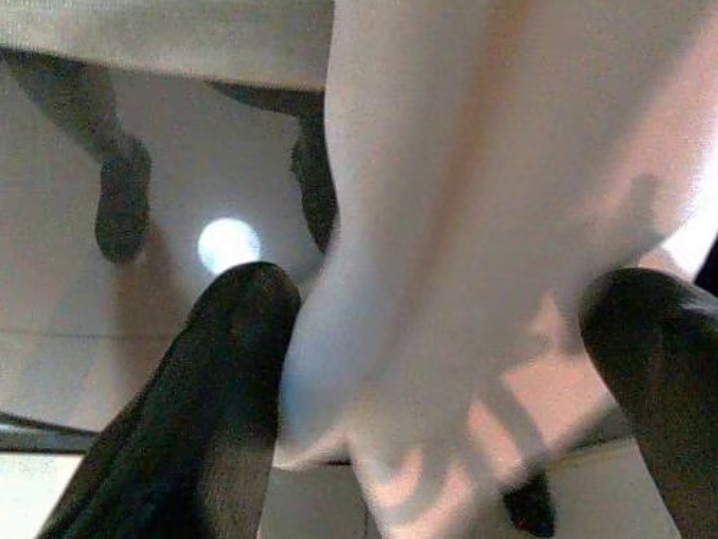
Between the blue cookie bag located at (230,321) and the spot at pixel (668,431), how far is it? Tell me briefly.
This image doesn't seem to have a blue cookie bag in it.
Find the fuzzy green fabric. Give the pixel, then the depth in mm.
I can't see the fuzzy green fabric here.
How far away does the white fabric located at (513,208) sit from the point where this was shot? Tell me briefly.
The z-distance from the camera to the white fabric located at (513,208) is 80 mm.
